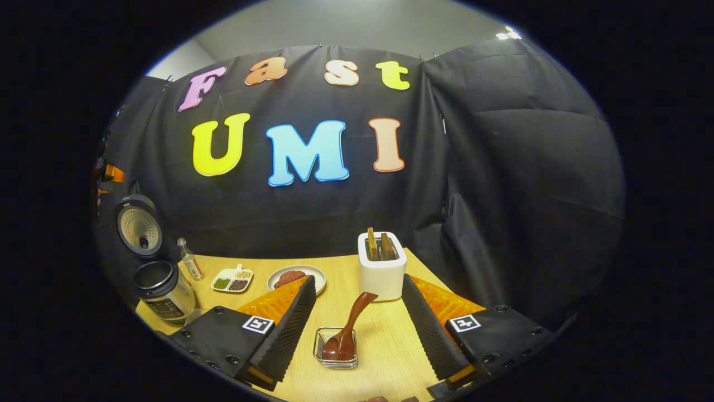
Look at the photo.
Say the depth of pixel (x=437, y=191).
about 34.3 in

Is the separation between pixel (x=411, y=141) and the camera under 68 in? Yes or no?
yes

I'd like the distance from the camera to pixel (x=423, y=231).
about 34.4 in

